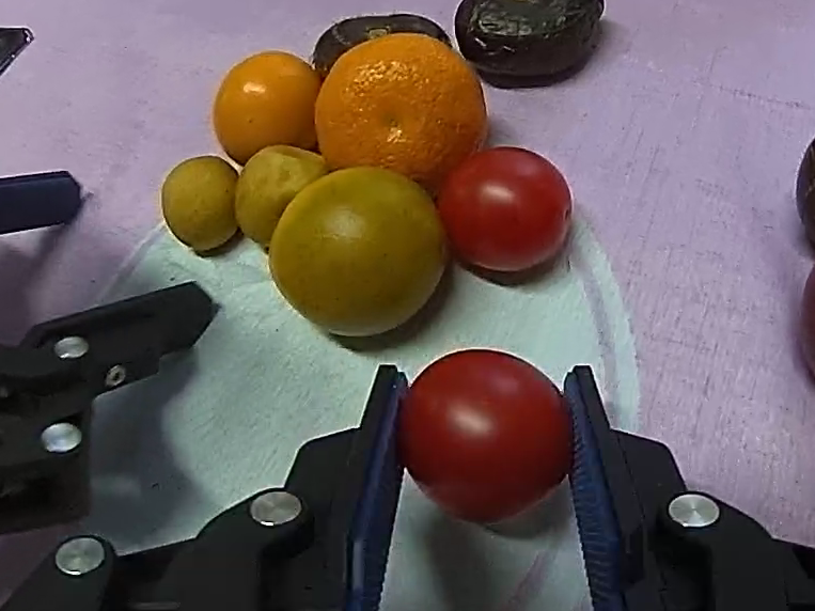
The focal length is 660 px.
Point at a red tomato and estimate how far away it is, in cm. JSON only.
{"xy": [485, 433], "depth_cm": 9.9}
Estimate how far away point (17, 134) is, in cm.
23.6
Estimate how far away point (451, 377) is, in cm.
10.5
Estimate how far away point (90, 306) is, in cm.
17.2
